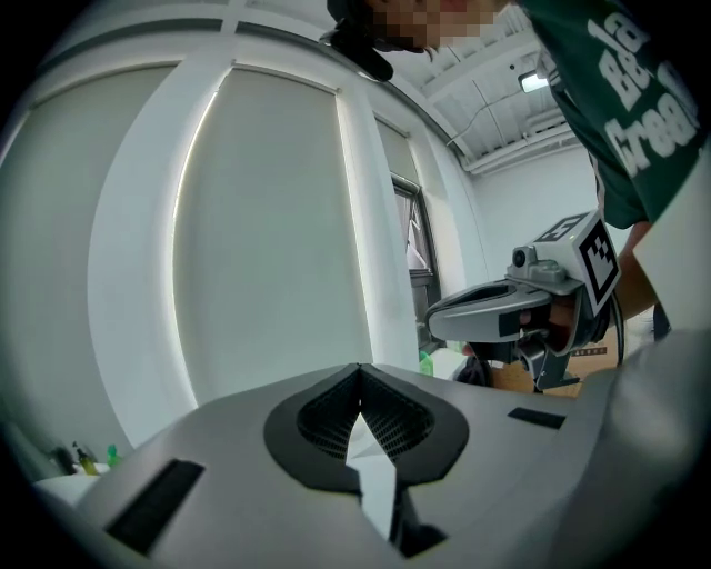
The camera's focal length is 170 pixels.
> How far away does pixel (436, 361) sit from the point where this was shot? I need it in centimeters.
about 110.0 cm
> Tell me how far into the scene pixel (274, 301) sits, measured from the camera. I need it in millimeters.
about 581 mm
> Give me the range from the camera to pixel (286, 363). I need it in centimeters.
about 57.0 cm
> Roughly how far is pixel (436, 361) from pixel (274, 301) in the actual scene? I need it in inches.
about 45.0 in
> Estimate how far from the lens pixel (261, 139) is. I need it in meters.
about 0.568 m
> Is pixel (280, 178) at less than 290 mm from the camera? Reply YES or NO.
NO
